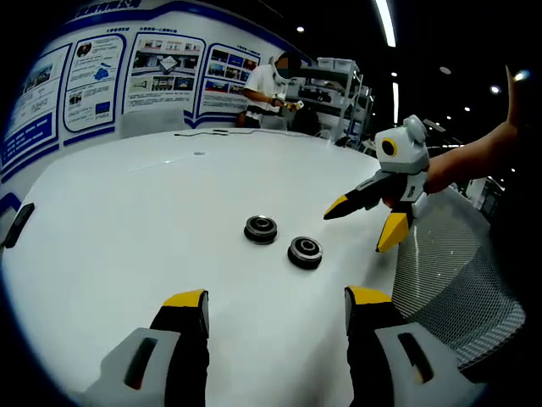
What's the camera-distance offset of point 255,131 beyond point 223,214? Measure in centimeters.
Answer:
Point 255,131 sits 100.8 centimeters further back.
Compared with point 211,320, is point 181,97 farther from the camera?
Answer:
Yes.
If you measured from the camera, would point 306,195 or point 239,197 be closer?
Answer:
Point 239,197 is nearer.
